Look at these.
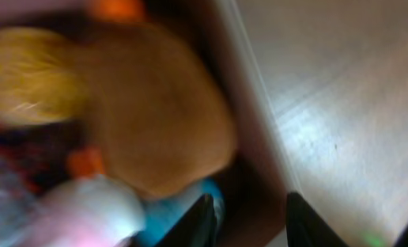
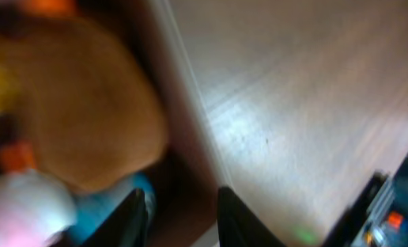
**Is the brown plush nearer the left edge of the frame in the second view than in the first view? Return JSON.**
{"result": "yes"}

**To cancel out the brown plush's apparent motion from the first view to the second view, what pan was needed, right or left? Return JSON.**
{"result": "left"}

